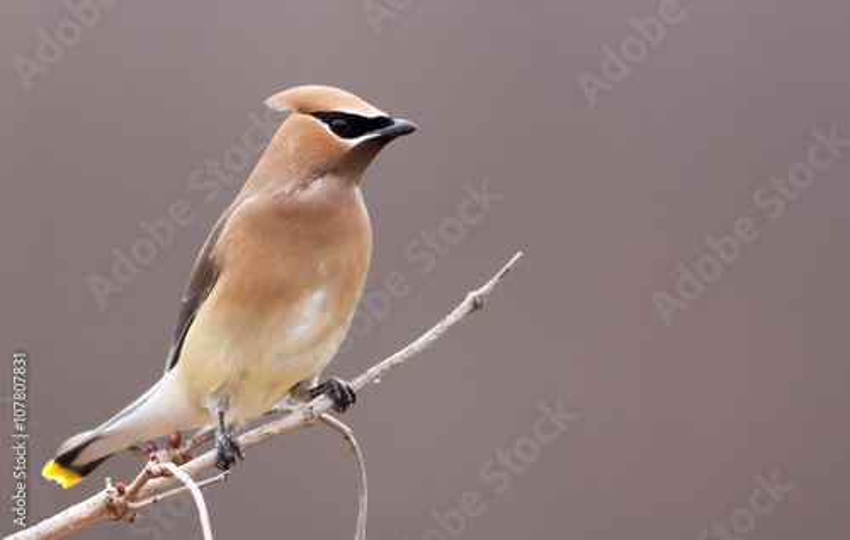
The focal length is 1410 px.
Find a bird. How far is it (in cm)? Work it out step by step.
Location: (264, 286)
Endpoints: (67, 486), (373, 109)
Span in pixels = sqrt((373 - 67)**2 + (486 - 109)**2) = 486 px
Physical span ~ 14.5 cm
Distance from the camera = focal length * physical span / span in pixels = 1410 * 14.5 / 486 = 42.1 cm
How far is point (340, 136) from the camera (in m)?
0.388
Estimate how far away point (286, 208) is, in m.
0.411
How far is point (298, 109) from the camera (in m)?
0.390
